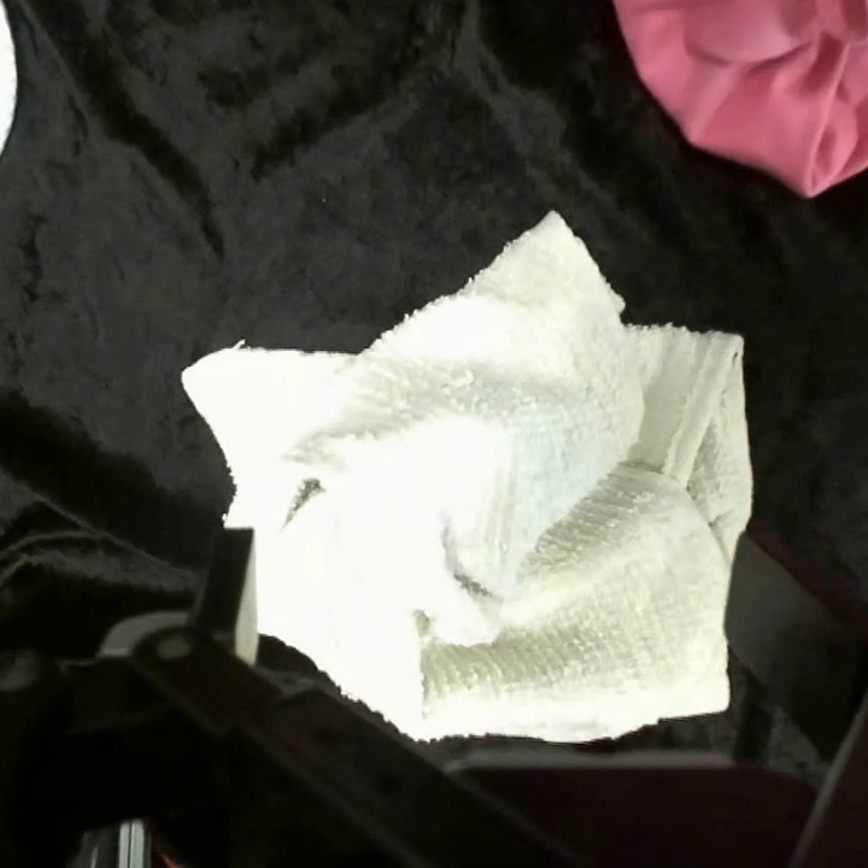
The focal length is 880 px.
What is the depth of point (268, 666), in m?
0.348
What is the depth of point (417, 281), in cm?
32.2
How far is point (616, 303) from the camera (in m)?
0.305
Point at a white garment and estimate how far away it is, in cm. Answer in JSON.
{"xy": [488, 468], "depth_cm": 25.8}
